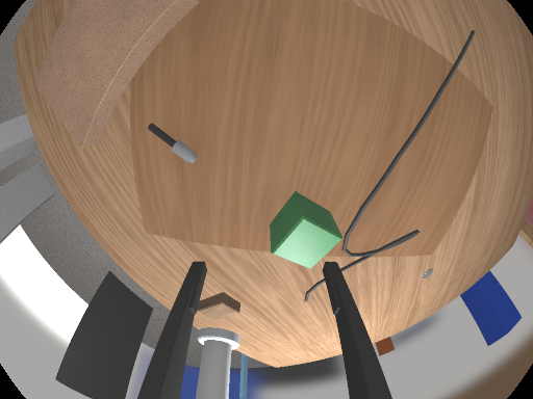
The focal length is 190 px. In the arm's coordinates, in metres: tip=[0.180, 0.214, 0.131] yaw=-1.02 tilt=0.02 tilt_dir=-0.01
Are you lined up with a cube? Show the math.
Cube: pixel (303, 232)
Going straight down, the gripper lands at: (264, 206)
Error right in the picture ≈ 0.028 m
Error up in the picture ≈ 0.002 m
Picture right, in the arm's axes = (cos(yaw), sin(yaw)) = (cos(-1.02), sin(-1.02)) = (0.523, -0.852)
Picture up, in the arm's axes = (-sin(yaw), cos(yaw)) = (0.852, 0.523)
Move = error right · picture right + error up · picture up = 0.028 · (0.523, -0.852) + 0.002 · (0.852, 0.523) = (0.016, -0.023) m
New position = tip + move = (0.180, 0.214) + (0.016, -0.023) = (0.196, 0.191) m
Length of the move = √(0.016² + (-0.023)²) = 0.028 m
Lined up (within 0.02 m)? 0.028 ≥ 0.02, so no
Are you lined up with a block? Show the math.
Block: pixel (219, 307)
Going straight down, the gripper lands at: (264, 206)
Error right in the picture ≈ -0.064 m
Error up in the picture ≈ -0.157 m
Picture right, in the arm's axes = (cos(yaw), sin(yaw)) = (cos(-1.02), sin(-1.02)) = (0.523, -0.852)
Picture up, in the arm's axes = (-sin(yaw), cos(yaw)) = (0.852, 0.523)
Move = error right · picture right + error up · picture up = -0.064 · (0.523, -0.852) + (-0.157) · (0.852, 0.523) = (-0.167, -0.028) m
New position = tip + move = (0.180, 0.214) + (-0.167, -0.028) = (0.013, 0.186) m
Length of the move = √((-0.167)² + (-0.028)²) = 0.169 m
Lined up (within 0.02 m)? 0.169 ≥ 0.02, so no
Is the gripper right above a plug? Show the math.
Plug: pixel (176, 145)
Going straight down, the gripper lands at: (264, 206)
Error right in the picture ≈ -0.071 m
Error up in the picture ≈ 0.061 m
Picture right, in the arm's axes = (cos(yaw), sin(yaw)) = (cos(-1.02), sin(-1.02)) = (0.523, -0.852)
Picture up, in the arm's axes = (-sin(yaw), cos(yaw)) = (0.852, 0.523)
Move = error right · picture right + error up · picture up = -0.071 · (0.523, -0.852) + 0.061 · (0.852, 0.523) = (0.015, 0.092) m
New position = tip + move = (0.180, 0.214) + (0.015, 0.092) = (0.195, 0.306) m
Length of the move = √(0.015² + 0.092²) = 0.093 m
Lined up (within 0.02 m)? 0.093 ≥ 0.02, so no
